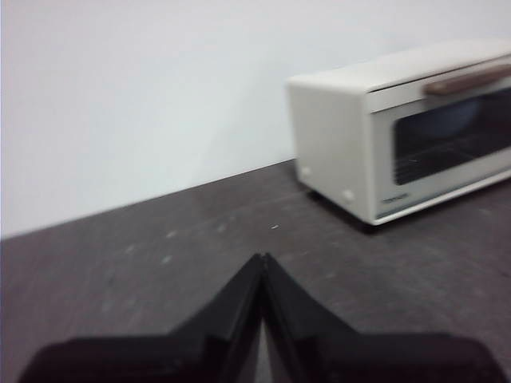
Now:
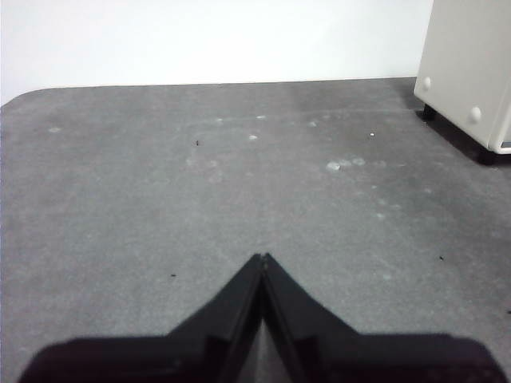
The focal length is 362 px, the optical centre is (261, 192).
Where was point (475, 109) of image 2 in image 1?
[346, 192]
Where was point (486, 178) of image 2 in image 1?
[373, 247]
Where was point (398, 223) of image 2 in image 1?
hidden
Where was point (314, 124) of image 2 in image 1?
[222, 228]
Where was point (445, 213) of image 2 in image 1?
[348, 294]
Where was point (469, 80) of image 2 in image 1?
[335, 169]
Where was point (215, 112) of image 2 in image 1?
[125, 240]
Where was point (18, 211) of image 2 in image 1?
out of view
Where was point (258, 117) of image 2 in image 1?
[168, 235]
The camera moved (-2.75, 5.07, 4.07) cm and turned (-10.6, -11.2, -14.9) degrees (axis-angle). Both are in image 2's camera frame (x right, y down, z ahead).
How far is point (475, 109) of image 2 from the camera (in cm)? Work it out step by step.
In image 1: (346, 192)
Lens distortion: small
Corrected for the turn = (346, 192) rotated by (10.6, 11.2, 14.9) degrees = (432, 156)
Parallax in y = 156 - 109 = 47 px
Pixels from centre = 156 - 192 = -36 px
Depth = (focal length × move down - pixels from centre × move ahead) / parallax = (362 × 5.07 - (-36) × 4.07) / 47 = (1835.34 - (-146.52)) / 47 = 1981.86 / 47 = 42.2 cm
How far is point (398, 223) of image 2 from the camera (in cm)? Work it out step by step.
In image 1: hidden, so can't triangulate
Depth ≈ 33.8 cm
